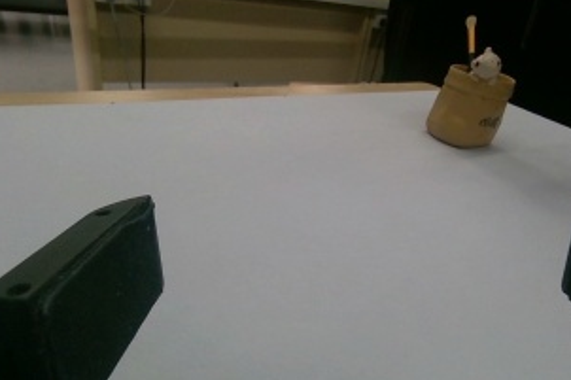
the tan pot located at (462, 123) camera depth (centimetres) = 44.5
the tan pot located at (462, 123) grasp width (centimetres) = 7.3
